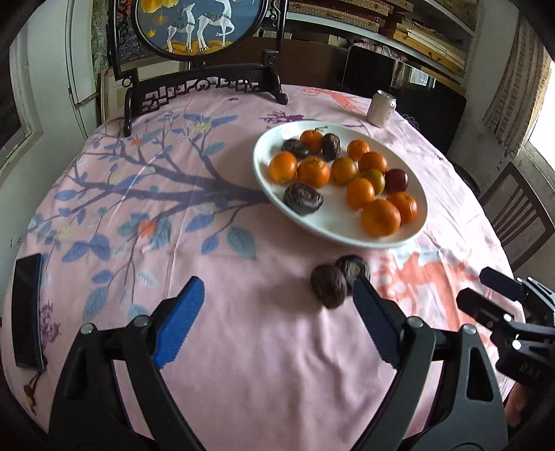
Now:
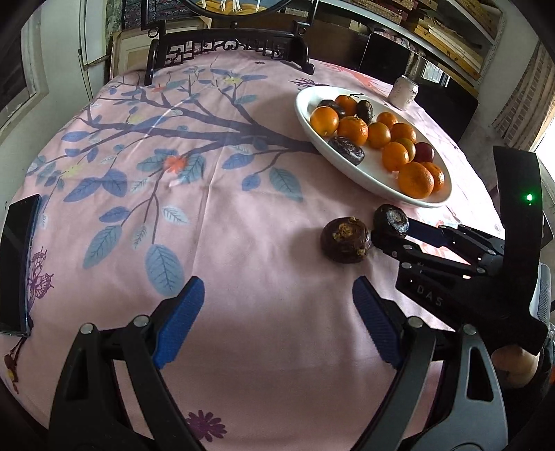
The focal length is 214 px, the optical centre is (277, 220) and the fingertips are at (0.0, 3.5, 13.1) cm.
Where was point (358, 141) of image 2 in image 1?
[319, 184]
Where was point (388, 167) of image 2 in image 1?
[353, 206]
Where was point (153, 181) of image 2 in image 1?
[130, 247]
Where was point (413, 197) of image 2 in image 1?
[377, 238]
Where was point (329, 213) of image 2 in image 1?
[282, 268]
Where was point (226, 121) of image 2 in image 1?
[192, 177]
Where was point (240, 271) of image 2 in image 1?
[200, 326]
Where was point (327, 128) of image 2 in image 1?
[284, 176]
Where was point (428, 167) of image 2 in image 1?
[397, 200]
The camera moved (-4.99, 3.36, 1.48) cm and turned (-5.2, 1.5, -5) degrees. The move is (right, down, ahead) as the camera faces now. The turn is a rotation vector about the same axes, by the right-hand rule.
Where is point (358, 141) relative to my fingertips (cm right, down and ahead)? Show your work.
Same point in image 1: (319, 184)
Lens distortion: too large to triangulate
Depth by eye ≈ 23.4 cm
Right of the camera ≈ 9.9 cm
Down from the camera ≈ -9.5 cm
From the fingertips = (right, down, depth) - fingertips = (9.9, -9.5, 23.4) - (0.0, 3.5, 13.1) = (9.9, -13.0, 10.3) cm
Would closing now pinch that exact spot? no
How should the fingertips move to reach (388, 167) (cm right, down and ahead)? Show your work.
Same point in image 1: (353, 206)
Lens distortion: too large to triangulate
Depth by eye ≈ 23.5 cm
Right of the camera ≈ 13.8 cm
Down from the camera ≈ -6.5 cm
From the fingertips = (right, down, depth) - fingertips = (13.8, -6.5, 23.5) - (0.0, 3.5, 13.1) = (13.8, -10.0, 10.4) cm
Would closing now pinch that exact spot? no
